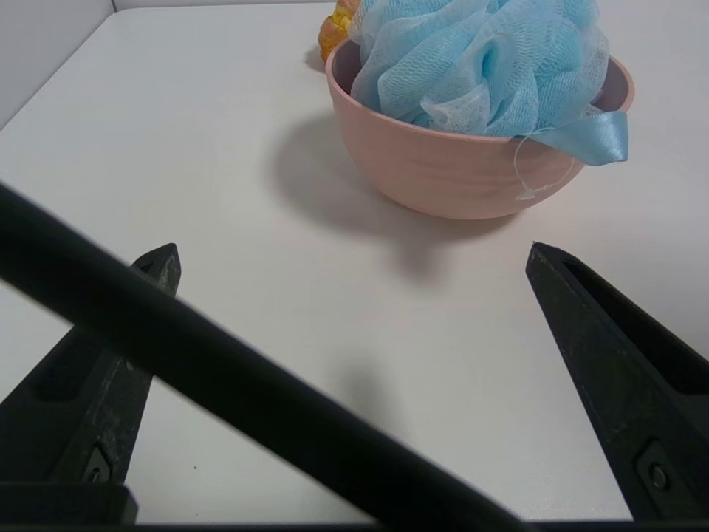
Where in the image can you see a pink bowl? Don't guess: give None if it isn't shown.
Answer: (x=434, y=174)
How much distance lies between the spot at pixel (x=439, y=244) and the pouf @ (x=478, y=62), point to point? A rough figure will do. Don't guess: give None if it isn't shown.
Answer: about 10 cm
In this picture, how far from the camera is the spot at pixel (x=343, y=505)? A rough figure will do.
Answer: about 17 cm
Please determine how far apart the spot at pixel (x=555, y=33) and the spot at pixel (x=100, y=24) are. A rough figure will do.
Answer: about 51 cm
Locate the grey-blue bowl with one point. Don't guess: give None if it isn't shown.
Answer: None
